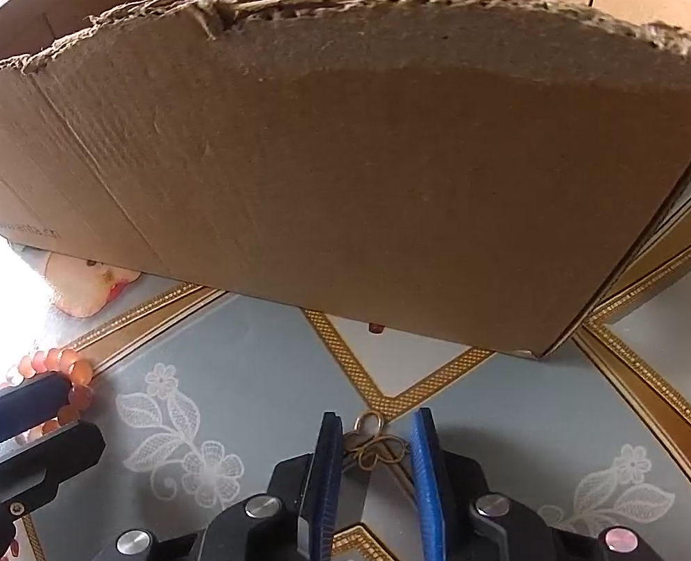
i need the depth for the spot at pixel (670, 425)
About 0.12 meters.
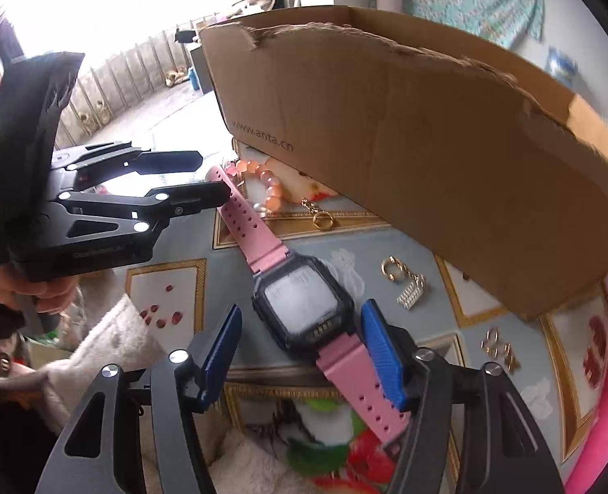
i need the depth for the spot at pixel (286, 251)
About 0.13 meters.
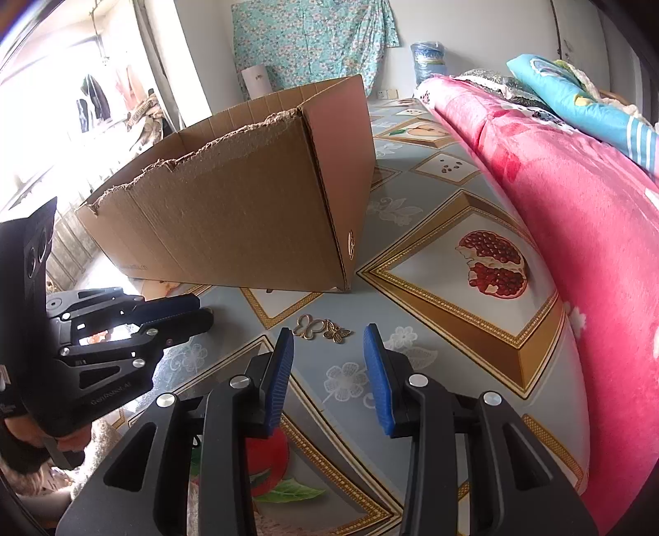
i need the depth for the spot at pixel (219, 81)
About 1.41 meters.
